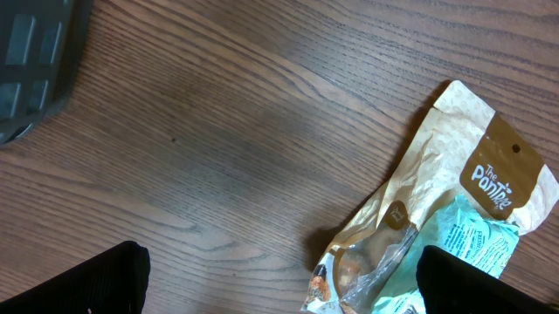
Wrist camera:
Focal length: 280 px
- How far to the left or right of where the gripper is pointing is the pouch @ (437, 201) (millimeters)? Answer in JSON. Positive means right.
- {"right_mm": 115}
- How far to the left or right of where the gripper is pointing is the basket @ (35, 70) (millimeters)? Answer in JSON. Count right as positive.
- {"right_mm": -147}
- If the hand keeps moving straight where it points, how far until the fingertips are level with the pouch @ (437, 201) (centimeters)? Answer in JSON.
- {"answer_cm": 10.1}
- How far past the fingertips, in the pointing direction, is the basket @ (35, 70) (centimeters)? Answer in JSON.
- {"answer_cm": 10.4}
